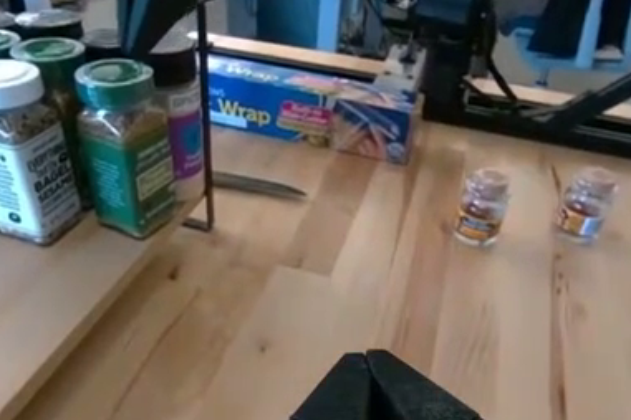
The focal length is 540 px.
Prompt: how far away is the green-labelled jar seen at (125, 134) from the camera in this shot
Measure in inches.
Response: 12.4 inches

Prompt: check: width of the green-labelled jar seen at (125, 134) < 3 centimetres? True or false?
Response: false

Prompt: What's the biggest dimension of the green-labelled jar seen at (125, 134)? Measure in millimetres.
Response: 110 millimetres

